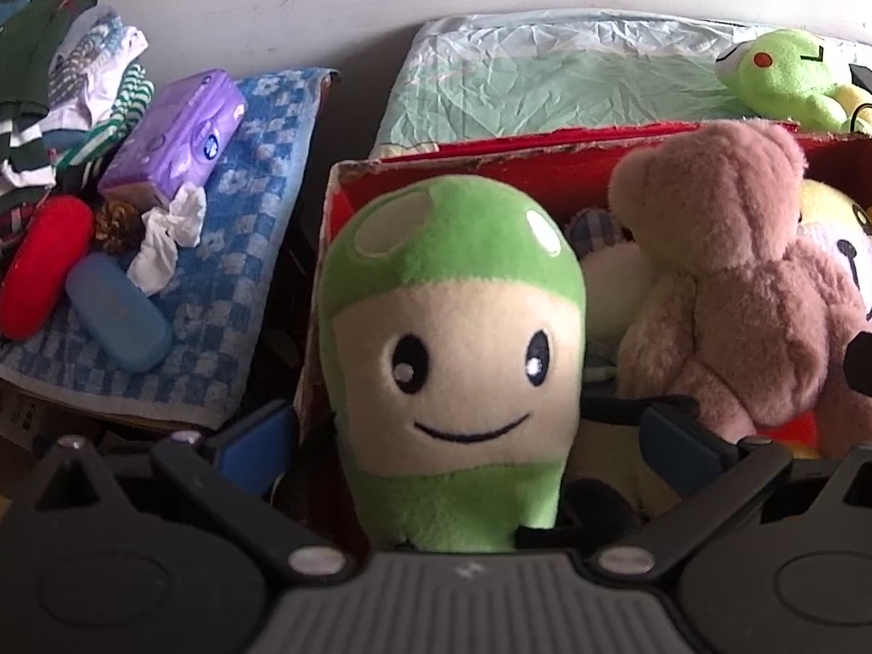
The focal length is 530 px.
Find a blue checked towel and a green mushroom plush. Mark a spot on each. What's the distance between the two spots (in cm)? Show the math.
Blue checked towel: pixel (246, 233), depth: about 41.3 cm
Green mushroom plush: pixel (455, 332), depth: about 12.2 cm
Gap in the image plane: about 19.4 cm
Depth gap = 41.3 - 12.2 = 29.1 cm
Distance = sqrt(gap in the image plane^2 + depth gap^2) = sqrt(19.4^2 + 29.1^2) = 35.0 cm
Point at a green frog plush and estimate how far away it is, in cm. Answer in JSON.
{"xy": [792, 81], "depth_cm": 35.7}
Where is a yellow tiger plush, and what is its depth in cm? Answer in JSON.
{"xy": [863, 261], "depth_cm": 19.0}
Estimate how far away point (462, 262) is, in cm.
12.5
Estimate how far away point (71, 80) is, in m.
0.39
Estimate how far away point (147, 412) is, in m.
0.33
